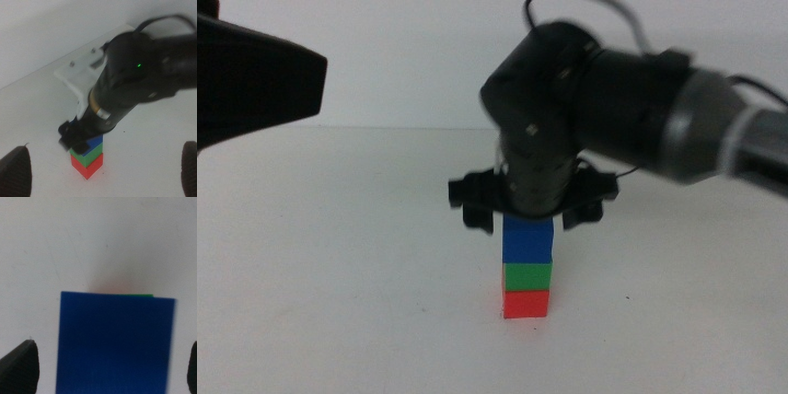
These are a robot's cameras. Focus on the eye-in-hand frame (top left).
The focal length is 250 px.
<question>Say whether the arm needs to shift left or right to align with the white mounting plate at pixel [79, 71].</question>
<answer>Confirmed: left.</answer>
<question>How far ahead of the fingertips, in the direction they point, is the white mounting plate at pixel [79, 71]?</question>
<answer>0.237 m from the fingertips.</answer>
